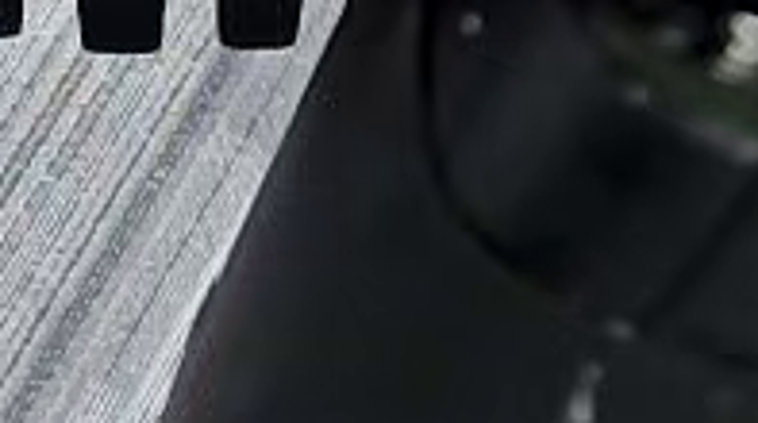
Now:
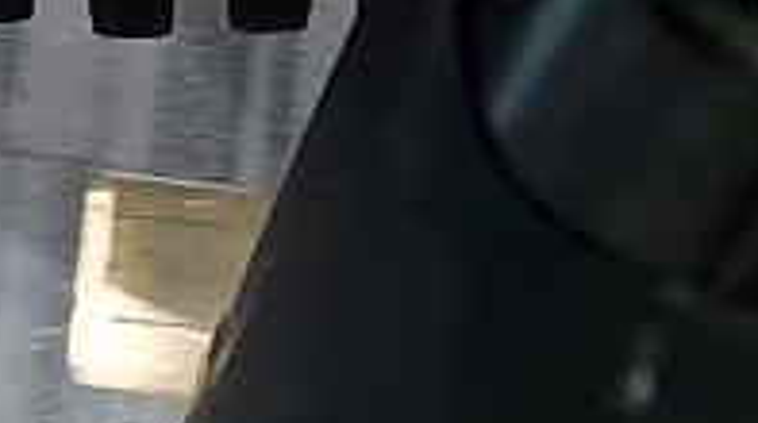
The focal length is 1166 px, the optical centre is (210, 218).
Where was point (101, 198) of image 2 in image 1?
hidden
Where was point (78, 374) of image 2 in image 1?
hidden
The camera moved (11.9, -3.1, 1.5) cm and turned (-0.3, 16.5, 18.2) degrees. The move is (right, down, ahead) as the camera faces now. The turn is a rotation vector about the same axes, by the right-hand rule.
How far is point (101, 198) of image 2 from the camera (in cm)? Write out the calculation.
Match in image 1: hidden, so can't triangulate
Estimated depth ≈ 62.5 cm
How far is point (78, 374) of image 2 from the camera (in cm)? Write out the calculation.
Match in image 1: hidden, so can't triangulate
Estimated depth ≈ 60.3 cm
